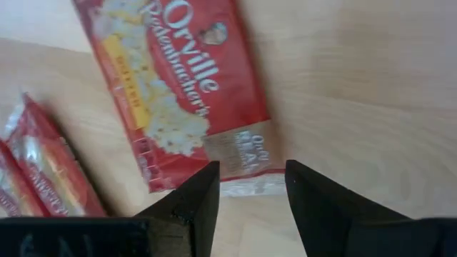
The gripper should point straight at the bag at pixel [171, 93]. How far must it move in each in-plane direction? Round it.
left: 5 centimeters; up: 3 centimeters
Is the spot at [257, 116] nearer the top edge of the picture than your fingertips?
yes
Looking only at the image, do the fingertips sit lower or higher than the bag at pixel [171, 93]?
lower
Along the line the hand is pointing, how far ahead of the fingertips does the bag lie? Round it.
4 centimeters
